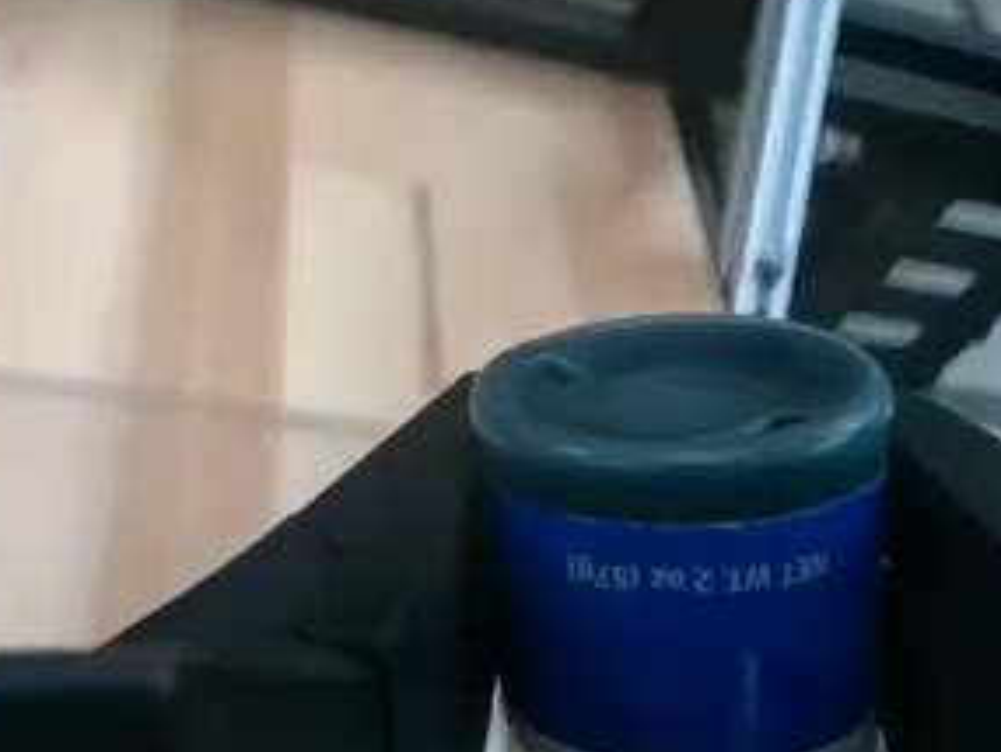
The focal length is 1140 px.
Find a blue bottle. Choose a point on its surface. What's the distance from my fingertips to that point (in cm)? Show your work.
Where the fingertips would meet: pixel (679, 423), depth ≈ 11.0 cm
Blue bottle: pixel (680, 547), depth ≈ 7.6 cm
Ahead = object depth - fingertip depth = 7.6 - 11.0 = -3.4 cm
Right of the fingertips ≈ -0.3 cm
Down from the fingertips ≈ 0.3 cm
Straight-line distance = sqrt(ahead^2 + right^2 + down^2) = sqrt((-3.4)^2 + (-0.3)^2 + 0.3^2) = 3.4 cm
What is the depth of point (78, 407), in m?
0.265
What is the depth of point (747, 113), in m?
0.386
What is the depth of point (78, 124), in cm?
31.9
